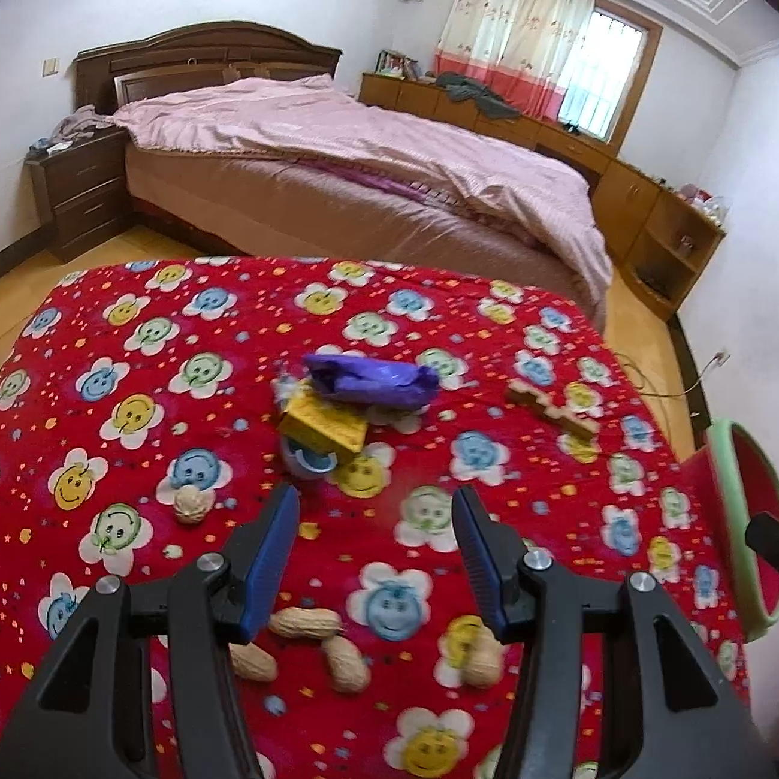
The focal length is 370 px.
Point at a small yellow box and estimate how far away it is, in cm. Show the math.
Location: (322, 425)
Edge pixels: (288, 403), (362, 448)
Size in pixels = sqrt((362 - 288)^2 + (448 - 403)^2) = 87 px
Real size ≈ 4.3 cm
Distance = focal length * real size / size in pixels = 370 * 4.3 / 87 = 18.3 cm
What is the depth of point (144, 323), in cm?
23.1
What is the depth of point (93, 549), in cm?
12.7
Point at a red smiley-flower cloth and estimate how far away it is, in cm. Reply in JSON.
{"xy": [132, 390], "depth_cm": 19.3}
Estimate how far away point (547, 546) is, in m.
0.180
